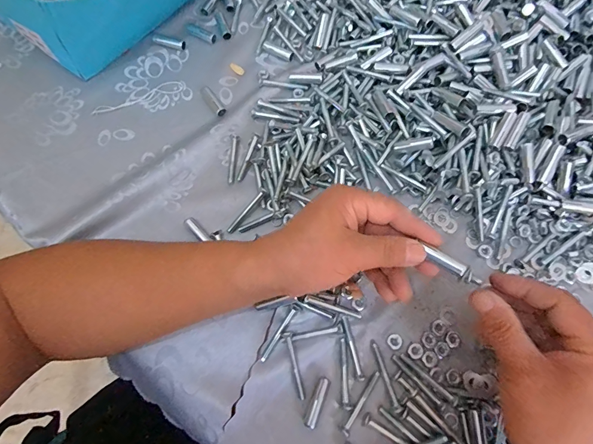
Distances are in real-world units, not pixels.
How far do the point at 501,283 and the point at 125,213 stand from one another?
34.4 cm

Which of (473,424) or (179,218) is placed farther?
(179,218)

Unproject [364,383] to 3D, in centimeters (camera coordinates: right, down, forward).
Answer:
(5.9, 14.0, 32.1)

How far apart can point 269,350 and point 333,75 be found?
30.7cm

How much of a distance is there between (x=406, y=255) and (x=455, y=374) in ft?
0.423

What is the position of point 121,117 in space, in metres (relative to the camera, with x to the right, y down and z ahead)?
(-0.200, -0.120, 0.422)

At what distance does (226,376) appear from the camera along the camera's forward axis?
0.323 meters

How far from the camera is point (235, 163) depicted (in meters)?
0.395

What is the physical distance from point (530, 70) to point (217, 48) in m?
0.359

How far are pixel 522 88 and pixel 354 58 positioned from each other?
188 millimetres

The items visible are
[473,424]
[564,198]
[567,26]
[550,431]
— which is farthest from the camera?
[567,26]

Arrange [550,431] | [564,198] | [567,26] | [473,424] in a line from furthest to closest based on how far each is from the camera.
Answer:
[567,26], [564,198], [473,424], [550,431]

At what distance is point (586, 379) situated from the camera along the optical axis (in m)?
0.218

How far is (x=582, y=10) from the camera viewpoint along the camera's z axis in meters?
0.407

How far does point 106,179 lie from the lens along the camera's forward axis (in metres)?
0.389

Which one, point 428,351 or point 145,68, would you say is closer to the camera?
point 428,351

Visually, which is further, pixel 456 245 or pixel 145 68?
pixel 145 68

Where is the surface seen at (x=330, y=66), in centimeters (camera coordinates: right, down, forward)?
(4.1, -18.3, 42.4)

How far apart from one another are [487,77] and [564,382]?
32.6cm

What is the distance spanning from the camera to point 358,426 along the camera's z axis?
1.010 ft

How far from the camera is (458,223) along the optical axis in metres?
0.365

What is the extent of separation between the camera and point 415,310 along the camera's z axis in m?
0.341

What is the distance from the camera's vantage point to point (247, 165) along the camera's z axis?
15.43 inches
